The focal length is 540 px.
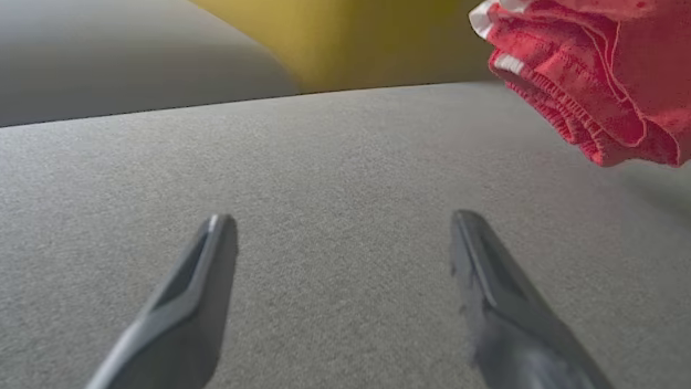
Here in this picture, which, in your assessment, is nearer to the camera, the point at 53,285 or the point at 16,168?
the point at 53,285

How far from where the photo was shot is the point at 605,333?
0.216 meters

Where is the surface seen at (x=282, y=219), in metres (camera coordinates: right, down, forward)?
(-0.028, 0.011, 0.238)

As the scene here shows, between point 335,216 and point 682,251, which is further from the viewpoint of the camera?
point 682,251

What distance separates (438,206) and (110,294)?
0.512 feet

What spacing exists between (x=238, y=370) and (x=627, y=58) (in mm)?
267

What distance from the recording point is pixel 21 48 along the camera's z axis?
0.449 m

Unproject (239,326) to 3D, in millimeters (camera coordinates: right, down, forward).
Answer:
(-35, 43, 181)

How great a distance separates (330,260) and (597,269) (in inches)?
5.05

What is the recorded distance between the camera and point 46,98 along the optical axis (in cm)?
44.5

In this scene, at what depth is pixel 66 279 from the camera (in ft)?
0.607

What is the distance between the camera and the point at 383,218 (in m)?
0.252

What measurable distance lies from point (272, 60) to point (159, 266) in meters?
0.455

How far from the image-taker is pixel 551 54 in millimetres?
322

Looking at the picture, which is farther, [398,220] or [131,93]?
[131,93]

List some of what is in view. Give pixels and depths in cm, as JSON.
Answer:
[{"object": "garment", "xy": [670, 49], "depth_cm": 29.9}]

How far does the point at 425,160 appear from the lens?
0.317m

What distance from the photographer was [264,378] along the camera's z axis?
166 millimetres
